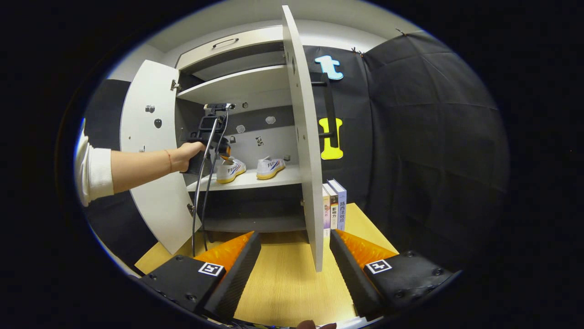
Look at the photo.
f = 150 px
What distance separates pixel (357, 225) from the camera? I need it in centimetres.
Roughly 62.0 centimetres.
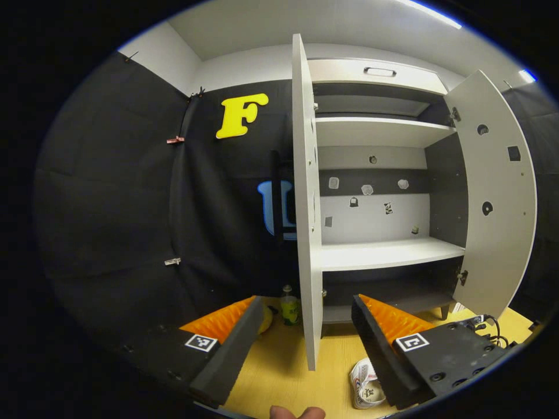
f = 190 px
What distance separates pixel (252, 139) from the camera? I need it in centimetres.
Roughly 88.8 centimetres.
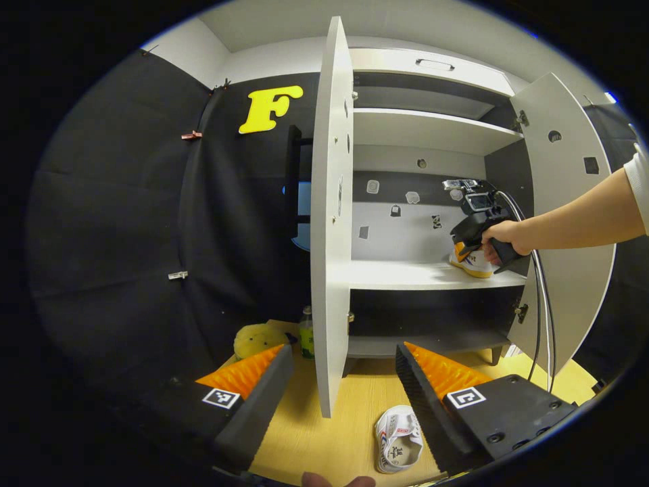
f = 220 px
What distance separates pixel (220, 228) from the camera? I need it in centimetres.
Roughly 85.3 centimetres.
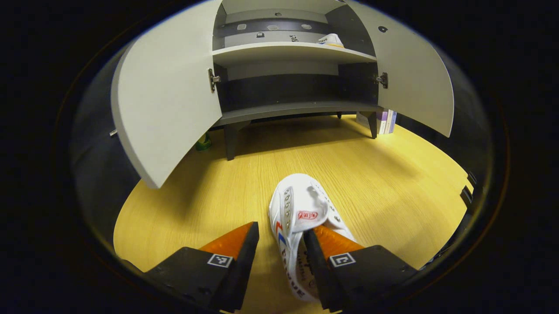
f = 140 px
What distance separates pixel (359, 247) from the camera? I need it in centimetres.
Roughly 7.5 centimetres.
